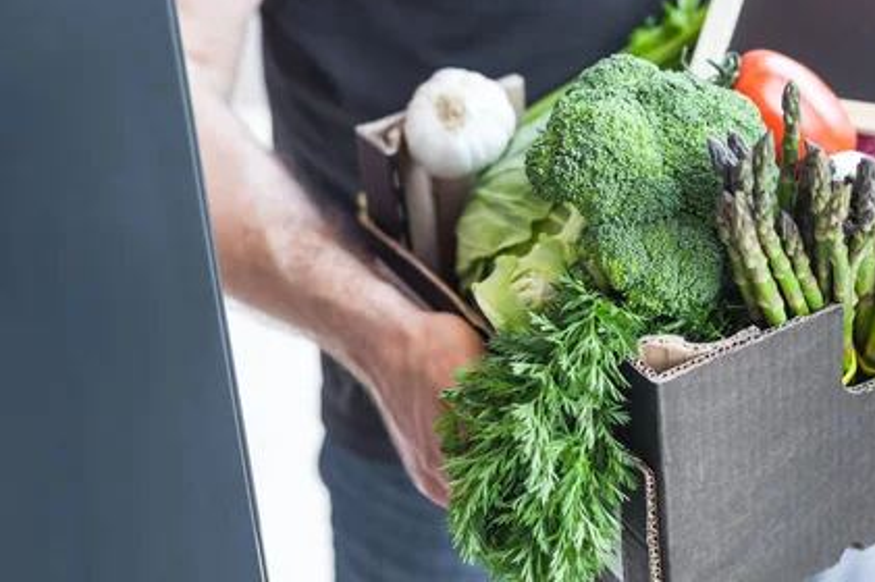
nearer to lens (the cabbage near (x=512, y=237) / the spot at pixel (x=589, y=346)) - the spot at pixel (x=589, y=346)
depth of the red tomato near (x=813, y=100) - 109.6 centimeters
nearer to lens (the spot at pixel (x=462, y=427) / the spot at pixel (x=100, y=335)) - the spot at pixel (x=100, y=335)
distance camera to the green vegetable near (x=643, y=181) - 96.7 centimeters
